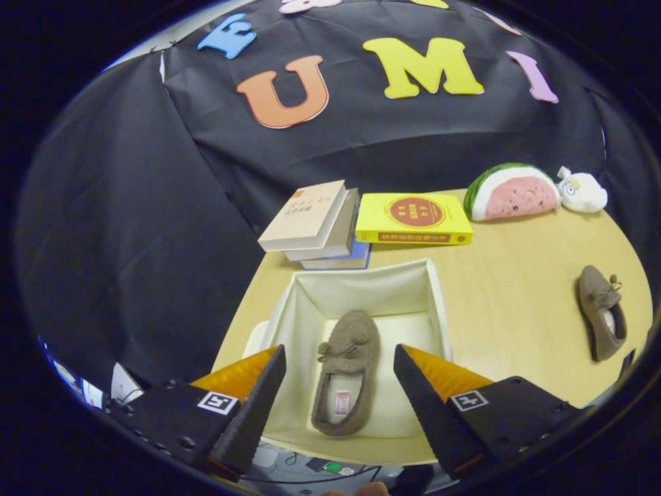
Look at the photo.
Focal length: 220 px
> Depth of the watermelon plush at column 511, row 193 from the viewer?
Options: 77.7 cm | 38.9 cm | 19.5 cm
38.9 cm
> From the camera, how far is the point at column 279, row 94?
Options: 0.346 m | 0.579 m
0.579 m
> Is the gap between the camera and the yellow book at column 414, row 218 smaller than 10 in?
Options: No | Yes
No
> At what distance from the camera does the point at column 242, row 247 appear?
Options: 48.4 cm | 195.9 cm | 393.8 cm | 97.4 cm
97.4 cm
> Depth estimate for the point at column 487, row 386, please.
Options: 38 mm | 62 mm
62 mm
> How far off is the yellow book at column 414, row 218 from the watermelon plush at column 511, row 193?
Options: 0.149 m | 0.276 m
0.276 m
